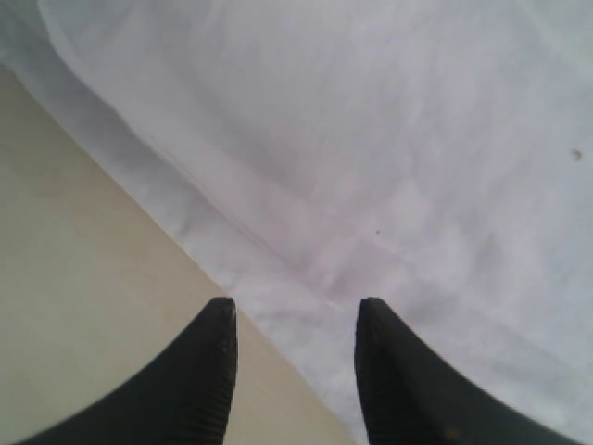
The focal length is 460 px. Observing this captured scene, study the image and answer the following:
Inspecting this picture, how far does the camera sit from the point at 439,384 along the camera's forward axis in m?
0.078

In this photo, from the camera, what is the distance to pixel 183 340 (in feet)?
0.301

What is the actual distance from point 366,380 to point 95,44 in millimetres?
178

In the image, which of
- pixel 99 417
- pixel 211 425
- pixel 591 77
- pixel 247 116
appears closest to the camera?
pixel 99 417

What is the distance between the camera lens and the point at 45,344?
24.1 centimetres

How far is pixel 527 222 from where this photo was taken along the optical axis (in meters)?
0.140

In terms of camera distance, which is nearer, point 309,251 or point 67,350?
point 309,251

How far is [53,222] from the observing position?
0.770ft

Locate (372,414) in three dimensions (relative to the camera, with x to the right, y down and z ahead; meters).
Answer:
(0.017, 0.046, 0.102)

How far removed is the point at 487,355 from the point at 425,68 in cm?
9.4

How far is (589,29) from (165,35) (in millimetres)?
150

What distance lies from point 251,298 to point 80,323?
10.5 centimetres

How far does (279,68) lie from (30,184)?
156 mm

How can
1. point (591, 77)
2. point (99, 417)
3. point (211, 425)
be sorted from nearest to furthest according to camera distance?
point (99, 417) < point (211, 425) < point (591, 77)

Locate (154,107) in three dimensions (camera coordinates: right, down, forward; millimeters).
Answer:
(-59, -41, 192)

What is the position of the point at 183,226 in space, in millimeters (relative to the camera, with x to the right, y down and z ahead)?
(-47, 9, 193)

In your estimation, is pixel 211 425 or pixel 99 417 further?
pixel 211 425

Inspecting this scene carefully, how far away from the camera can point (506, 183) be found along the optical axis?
0.465ft

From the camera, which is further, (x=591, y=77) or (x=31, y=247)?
(x=31, y=247)

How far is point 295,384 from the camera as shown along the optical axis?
6.97 inches

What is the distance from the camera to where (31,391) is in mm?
249

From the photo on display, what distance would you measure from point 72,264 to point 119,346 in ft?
0.157

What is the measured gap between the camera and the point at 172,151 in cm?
19.3
